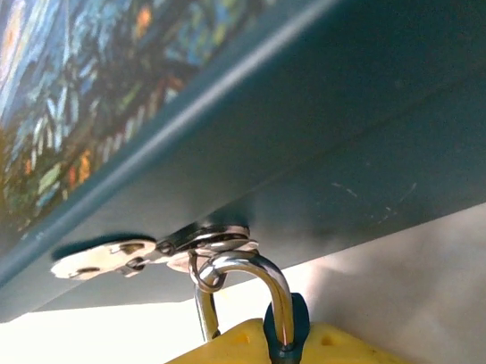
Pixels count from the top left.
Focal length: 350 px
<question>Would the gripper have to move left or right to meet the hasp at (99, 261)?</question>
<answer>Left</answer>
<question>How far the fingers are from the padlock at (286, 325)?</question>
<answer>0.7 inches</answer>
